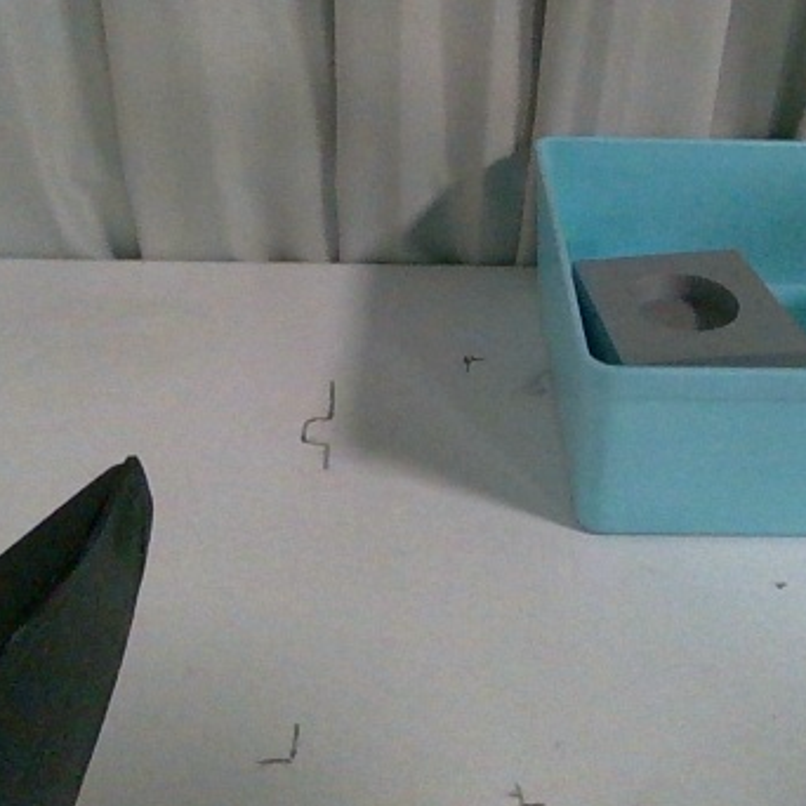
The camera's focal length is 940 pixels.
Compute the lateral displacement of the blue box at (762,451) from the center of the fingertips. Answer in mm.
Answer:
right by 137 mm
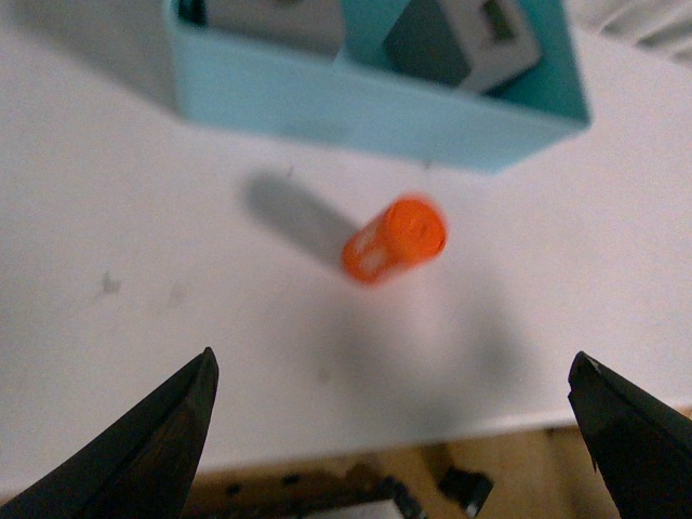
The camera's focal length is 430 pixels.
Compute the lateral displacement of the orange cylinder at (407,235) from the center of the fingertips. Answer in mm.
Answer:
right by 31 mm
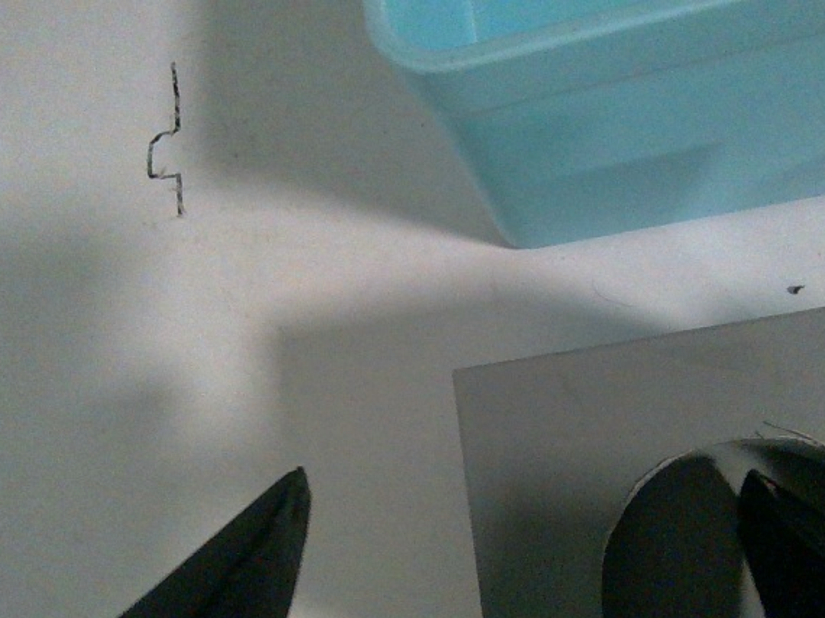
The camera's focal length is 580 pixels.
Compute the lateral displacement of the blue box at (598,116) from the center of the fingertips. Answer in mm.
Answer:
right by 19 mm
